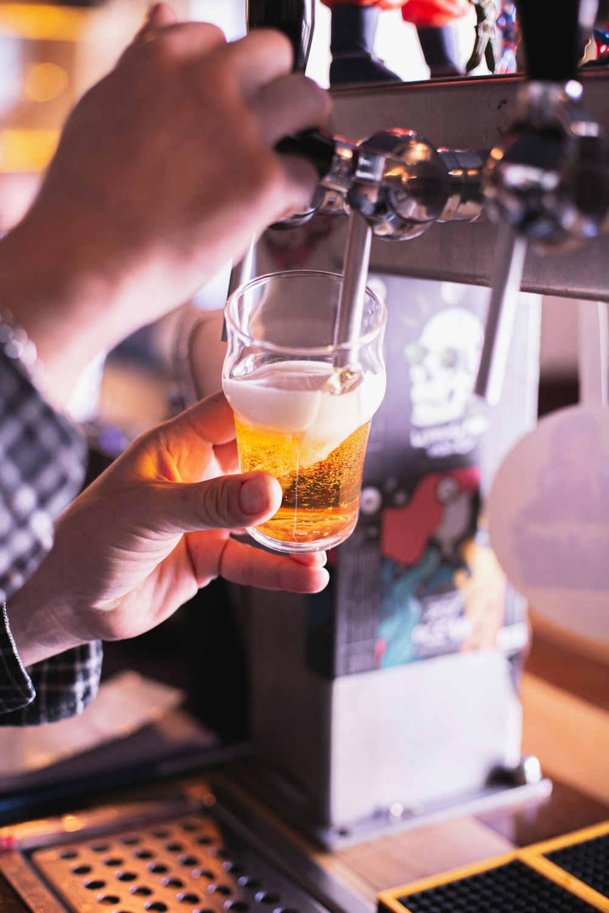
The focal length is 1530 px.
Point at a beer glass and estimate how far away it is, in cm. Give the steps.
Position in the image: (302, 402)
Edge pixels: (294, 273), (313, 549)
Span in the image = √((313 − 294)² + (549 − 273)²) = 277 px
True span ≈ 12.3 cm
Distance = focal length × true span / span in the image = 1530 × 12.3 / 277 = 67.9 cm
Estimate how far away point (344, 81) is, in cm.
82.0
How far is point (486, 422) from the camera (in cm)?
96.3
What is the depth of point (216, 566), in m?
0.834
